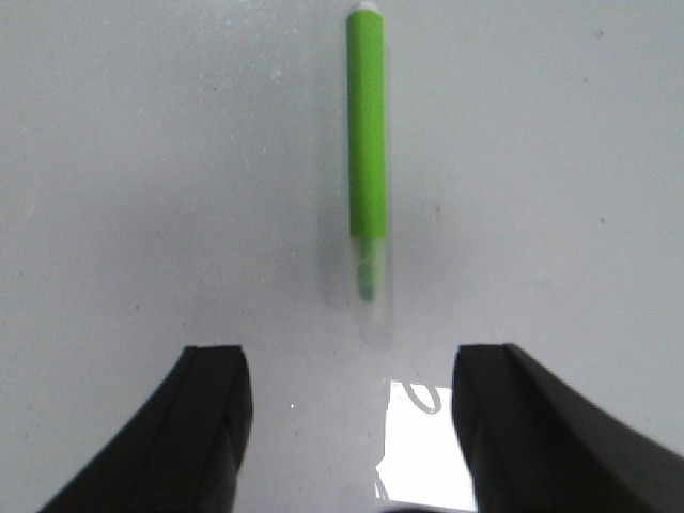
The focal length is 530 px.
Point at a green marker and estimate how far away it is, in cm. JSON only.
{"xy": [364, 31], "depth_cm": 23.0}
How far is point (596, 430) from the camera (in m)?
0.077
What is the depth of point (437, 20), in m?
0.238
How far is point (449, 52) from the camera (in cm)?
23.7
